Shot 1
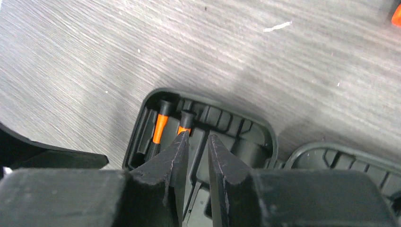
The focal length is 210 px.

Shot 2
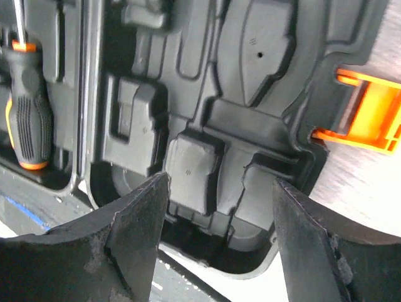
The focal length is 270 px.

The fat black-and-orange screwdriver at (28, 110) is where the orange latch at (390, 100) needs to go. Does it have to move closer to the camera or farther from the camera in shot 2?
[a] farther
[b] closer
[a]
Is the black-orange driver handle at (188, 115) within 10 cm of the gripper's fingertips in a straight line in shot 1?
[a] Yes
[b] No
[a]
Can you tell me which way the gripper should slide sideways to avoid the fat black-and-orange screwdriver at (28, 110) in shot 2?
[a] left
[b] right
[b]
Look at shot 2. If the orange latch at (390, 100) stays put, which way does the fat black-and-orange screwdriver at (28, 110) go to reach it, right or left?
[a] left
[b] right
[b]
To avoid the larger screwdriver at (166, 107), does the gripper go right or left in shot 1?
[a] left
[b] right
[b]
